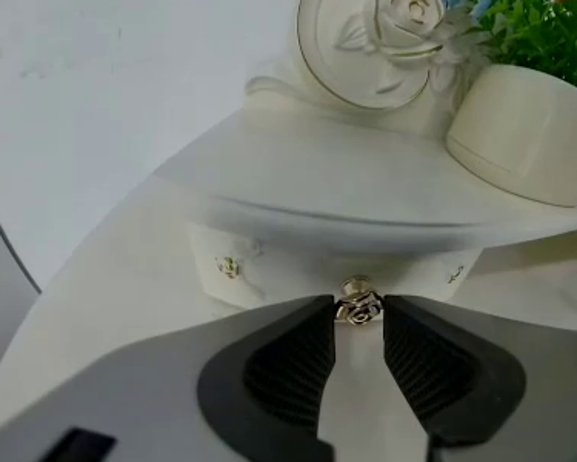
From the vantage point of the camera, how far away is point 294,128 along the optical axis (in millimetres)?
156

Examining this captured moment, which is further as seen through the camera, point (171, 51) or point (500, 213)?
point (171, 51)

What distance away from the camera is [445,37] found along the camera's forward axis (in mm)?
102

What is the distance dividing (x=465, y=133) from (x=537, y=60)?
0.07 meters

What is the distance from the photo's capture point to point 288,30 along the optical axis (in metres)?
0.14

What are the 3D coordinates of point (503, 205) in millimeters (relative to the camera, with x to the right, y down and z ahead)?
(113, -9, 89)

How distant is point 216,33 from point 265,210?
0.19 m

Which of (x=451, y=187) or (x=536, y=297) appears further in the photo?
(x=536, y=297)

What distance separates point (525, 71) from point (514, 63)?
1.2cm

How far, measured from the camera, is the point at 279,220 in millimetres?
86

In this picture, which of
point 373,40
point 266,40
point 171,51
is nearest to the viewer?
point 373,40

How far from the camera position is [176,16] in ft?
0.52

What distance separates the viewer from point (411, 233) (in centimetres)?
7.8

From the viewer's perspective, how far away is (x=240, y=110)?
0.19 metres

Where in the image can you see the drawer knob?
(356, 308)

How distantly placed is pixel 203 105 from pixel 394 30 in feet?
0.59

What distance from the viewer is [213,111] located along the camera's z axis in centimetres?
20.8

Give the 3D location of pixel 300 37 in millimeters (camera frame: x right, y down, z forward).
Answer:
(0, -140, 137)
